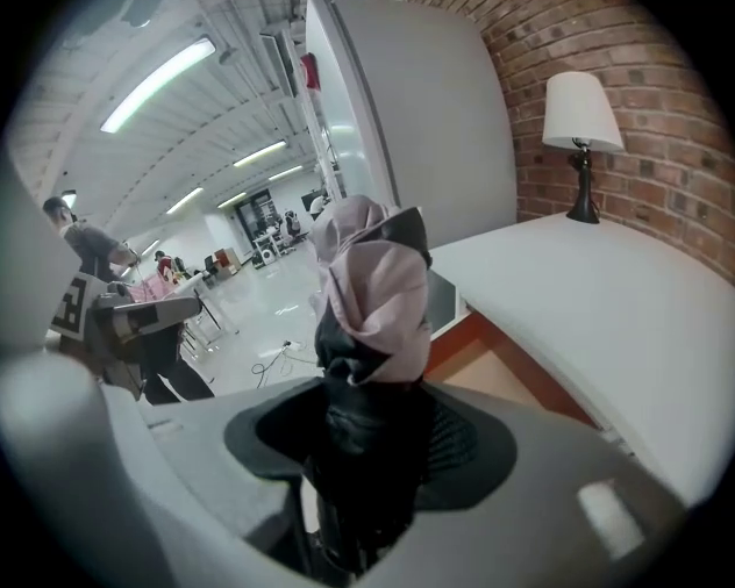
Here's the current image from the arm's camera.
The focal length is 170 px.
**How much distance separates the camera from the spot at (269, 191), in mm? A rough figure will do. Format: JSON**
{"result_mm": 3803}

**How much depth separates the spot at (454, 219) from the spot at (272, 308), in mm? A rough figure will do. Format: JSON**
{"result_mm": 1556}

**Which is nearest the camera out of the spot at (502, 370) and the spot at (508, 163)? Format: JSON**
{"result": "spot at (502, 370)"}

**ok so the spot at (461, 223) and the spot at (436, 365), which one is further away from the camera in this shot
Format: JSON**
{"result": "spot at (461, 223)"}

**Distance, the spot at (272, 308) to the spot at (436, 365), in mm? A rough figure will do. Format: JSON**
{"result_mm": 2104}

